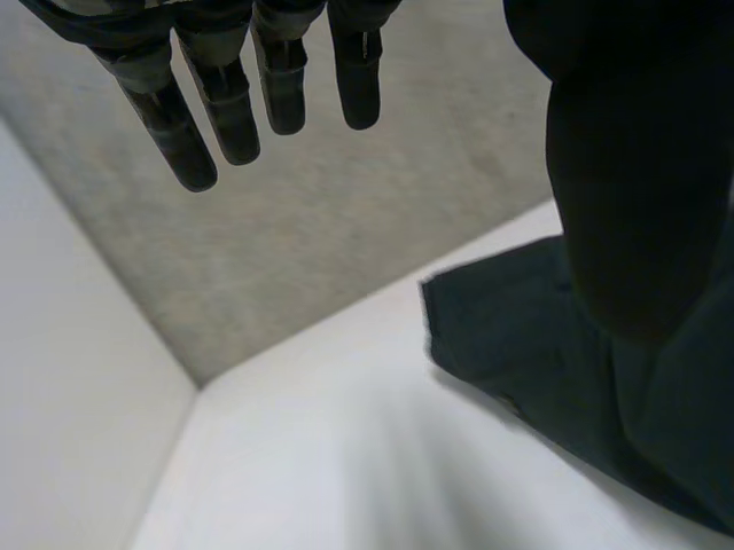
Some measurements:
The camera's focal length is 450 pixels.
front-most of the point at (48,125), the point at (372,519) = point at (372,519)
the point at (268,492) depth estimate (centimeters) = 42.1
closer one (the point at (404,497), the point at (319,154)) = point at (404,497)
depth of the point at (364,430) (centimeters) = 43.5
